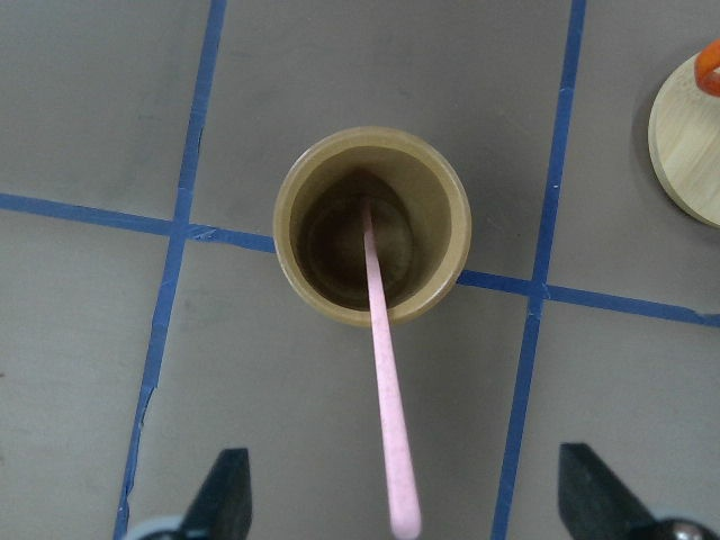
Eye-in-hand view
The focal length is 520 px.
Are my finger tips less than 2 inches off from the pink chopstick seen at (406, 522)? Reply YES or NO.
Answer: YES
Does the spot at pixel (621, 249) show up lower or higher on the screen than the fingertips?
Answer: higher
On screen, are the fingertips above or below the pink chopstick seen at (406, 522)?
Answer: above
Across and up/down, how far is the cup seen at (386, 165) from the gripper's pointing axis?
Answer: 0.1 centimetres to the left, 9.7 centimetres up
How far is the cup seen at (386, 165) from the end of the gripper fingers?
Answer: 13.9 centimetres
